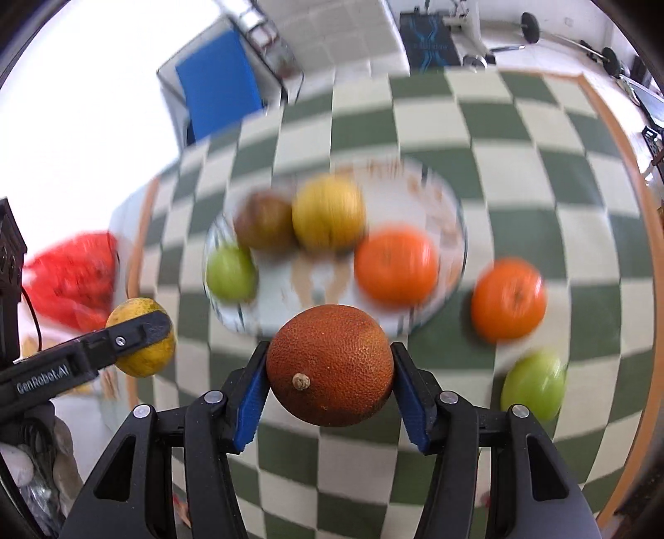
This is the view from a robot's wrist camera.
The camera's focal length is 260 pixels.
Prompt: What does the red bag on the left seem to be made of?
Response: It seems to be made of thin, crinkly plastic.

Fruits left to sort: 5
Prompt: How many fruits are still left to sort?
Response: There are 5 fruits left to sort.

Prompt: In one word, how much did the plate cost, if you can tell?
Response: Unknown

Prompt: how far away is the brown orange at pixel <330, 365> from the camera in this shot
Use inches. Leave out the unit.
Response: 3.4

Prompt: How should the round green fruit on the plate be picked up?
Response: Grip it gently around its sides so that it doesn't bruise or knock the fruit beside it.

